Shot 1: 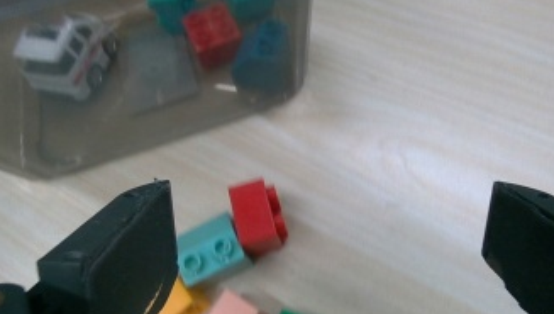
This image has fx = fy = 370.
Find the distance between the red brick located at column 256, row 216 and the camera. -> 0.185 m
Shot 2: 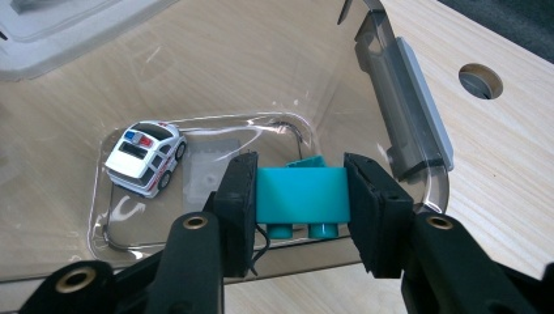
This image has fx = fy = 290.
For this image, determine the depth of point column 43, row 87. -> 0.277 m
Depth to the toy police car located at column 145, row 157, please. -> 0.209 m
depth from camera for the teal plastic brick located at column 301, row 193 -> 0.092 m
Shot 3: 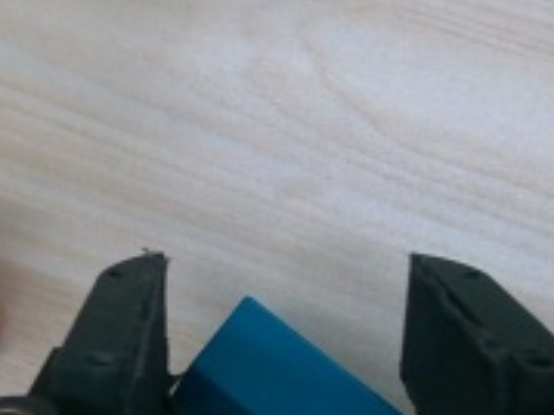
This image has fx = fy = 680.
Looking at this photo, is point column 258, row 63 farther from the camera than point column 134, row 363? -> yes
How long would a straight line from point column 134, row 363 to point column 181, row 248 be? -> 0.062 m
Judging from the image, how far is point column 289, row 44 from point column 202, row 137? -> 0.028 m
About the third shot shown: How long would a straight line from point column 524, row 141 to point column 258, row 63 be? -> 0.057 m
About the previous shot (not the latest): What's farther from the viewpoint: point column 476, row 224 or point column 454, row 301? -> point column 476, row 224
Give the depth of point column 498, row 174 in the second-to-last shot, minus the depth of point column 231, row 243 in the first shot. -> 0.092 m
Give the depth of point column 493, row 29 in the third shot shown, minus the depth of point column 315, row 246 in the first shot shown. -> -0.054 m
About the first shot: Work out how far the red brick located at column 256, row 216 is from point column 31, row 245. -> 0.146 m
